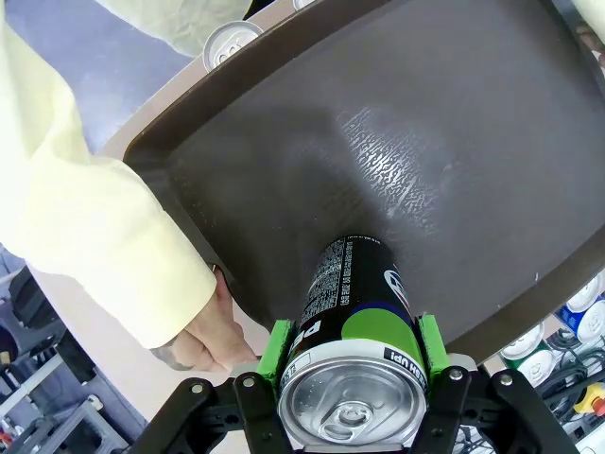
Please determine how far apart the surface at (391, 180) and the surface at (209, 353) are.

172 millimetres.

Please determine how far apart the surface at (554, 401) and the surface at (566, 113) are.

687 millimetres.

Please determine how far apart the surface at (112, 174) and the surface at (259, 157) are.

103 millimetres.

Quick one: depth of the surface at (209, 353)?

214 millimetres.

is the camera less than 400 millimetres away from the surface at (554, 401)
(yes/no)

No.

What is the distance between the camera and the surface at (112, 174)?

177 millimetres.

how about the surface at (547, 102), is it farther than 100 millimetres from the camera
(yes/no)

Yes.

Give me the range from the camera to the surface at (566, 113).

202 millimetres.

